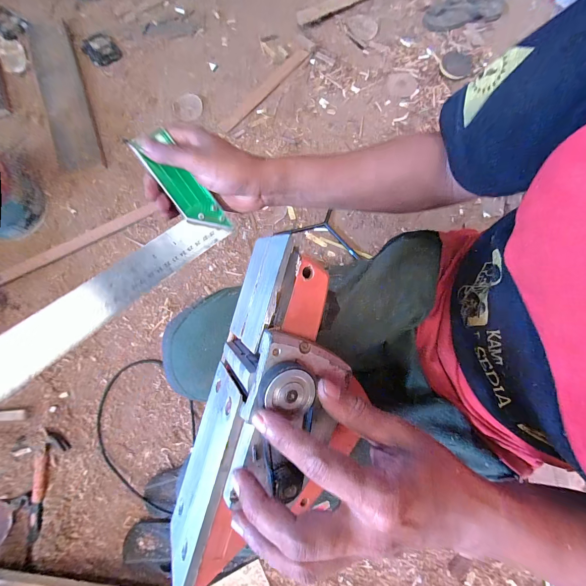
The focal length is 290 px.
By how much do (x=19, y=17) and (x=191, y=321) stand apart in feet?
4.456

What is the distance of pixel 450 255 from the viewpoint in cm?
39.7

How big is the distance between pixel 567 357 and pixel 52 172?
3.720 feet

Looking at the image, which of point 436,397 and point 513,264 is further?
point 436,397

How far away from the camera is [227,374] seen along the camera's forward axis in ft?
0.791

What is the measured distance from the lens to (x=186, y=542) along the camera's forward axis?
21.8 cm

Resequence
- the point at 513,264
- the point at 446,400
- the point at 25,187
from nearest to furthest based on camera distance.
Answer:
the point at 513,264, the point at 446,400, the point at 25,187

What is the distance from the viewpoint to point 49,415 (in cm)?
66.8

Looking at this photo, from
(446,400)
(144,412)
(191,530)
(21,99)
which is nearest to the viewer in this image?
(191,530)

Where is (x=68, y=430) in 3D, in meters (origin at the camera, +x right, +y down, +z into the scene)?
(-0.526, 0.324, 0.669)

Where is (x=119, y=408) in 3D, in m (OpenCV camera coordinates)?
(-0.416, 0.277, 0.683)

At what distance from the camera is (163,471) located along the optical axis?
25.29 inches

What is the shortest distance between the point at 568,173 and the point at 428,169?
14.8 centimetres

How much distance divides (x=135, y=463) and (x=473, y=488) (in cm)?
72.3

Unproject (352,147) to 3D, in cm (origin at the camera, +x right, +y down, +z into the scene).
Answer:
(18.1, -44.7, 87.3)

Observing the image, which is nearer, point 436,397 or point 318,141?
point 436,397

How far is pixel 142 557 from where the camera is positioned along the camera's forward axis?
59.3cm

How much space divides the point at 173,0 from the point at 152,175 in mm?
1105

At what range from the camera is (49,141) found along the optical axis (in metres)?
0.839

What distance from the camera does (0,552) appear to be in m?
0.606

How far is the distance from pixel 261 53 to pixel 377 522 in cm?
118.4

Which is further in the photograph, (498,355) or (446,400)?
(446,400)

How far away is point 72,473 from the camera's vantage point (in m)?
0.652
